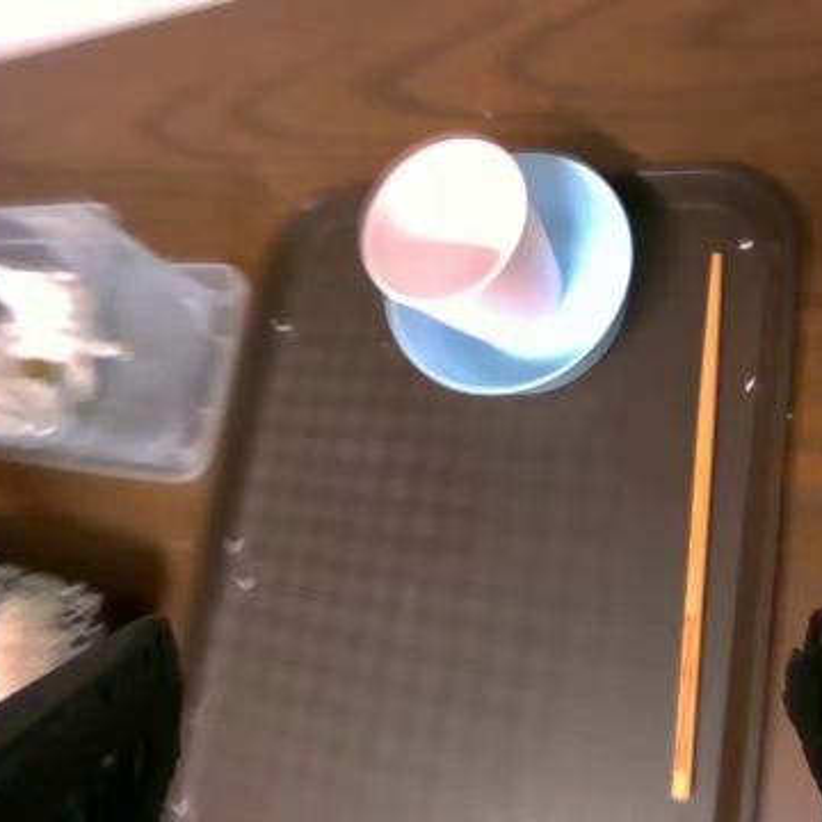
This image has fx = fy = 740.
If I wanted my jaws lined up with the chopstick located at (x=681, y=777), how far would I slide sideways?
[1] 8.5 cm left
[2] 8.5 cm right
[2]
What's the approach-axis offset to the chopstick located at (x=681, y=777) from the fingertips?
[1] 14.4 cm
[2] 9.2 cm
[3] 22.7 cm
[4] 5.8 cm
[1]
Up or down in the image to point at the chopstick located at (x=681, y=777)?
[1] down
[2] up
[1]
my fingertips and the pink cup located at (x=460, y=259), less than 40 cm apart?
[1] Yes
[2] No
[1]
